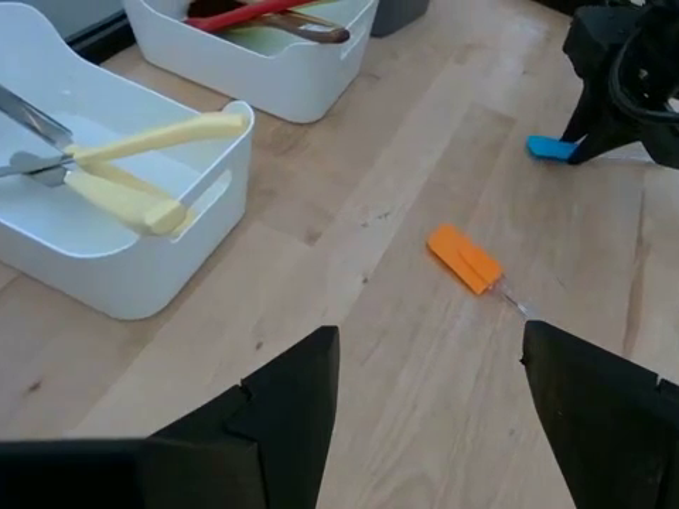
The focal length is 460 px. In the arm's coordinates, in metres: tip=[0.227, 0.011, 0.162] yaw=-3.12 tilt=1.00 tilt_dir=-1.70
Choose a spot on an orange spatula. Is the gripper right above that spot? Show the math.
Orange spatula: at (477, 269)
Where the gripper would land: (333, 478)
Error right in the image ≈ 0.095 m
Error up in the image ≈ 0.143 m
Image right, in the arm's axes = (cos(yaw), sin(yaw)) = (cos(-3.12), sin(-3.12)) = (-1.000, -0.022)
Image up, in the arm's axes = (-sin(yaw), cos(yaw)) = (0.022, -1.000)
Move = error right * image right + error up * image up = 0.095 * (-1.000, -0.022) + 0.143 * (0.022, -1.000) = (-0.092, -0.145) m
Goal = tip + move = (0.227, 0.011) + (-0.092, -0.145) = (0.135, -0.134) m
Length of the move = sqrt((-0.092)^2 + (-0.145)^2) = 0.172 m
Lined up (within 0.02 m)? 0.172 >= 0.02, so no
